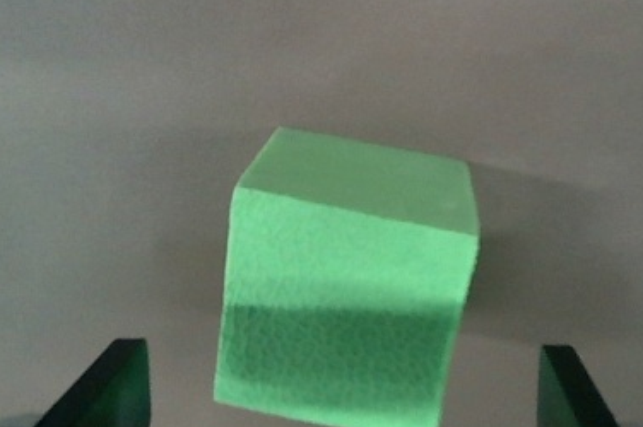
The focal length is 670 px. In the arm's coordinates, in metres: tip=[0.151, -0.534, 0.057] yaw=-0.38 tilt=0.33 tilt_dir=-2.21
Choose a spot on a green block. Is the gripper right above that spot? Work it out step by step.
Green block: at (348, 287)
Going straight down, the gripper lands at: (345, 377)
Error right in the image ≈ 0.001 m
Error up in the image ≈ 0.026 m
Image right, in the arm's axes = (cos(yaw), sin(yaw)) = (cos(-0.38), sin(-0.38)) = (0.929, -0.371)
Image up, in the arm's axes = (-sin(yaw), cos(yaw)) = (0.371, 0.929)
Move = error right × image right + error up × image up = 0.001 × (0.929, -0.371) + 0.026 × (0.371, 0.929) = (0.011, 0.024) m
New position = tip + move = (0.151, -0.534) + (0.011, 0.024) = (0.162, -0.510) m
Length of the move = √(0.011² + 0.024²) = 0.026 m
Lined up (within 0.02 m)? 0.026 ≥ 0.02, so no
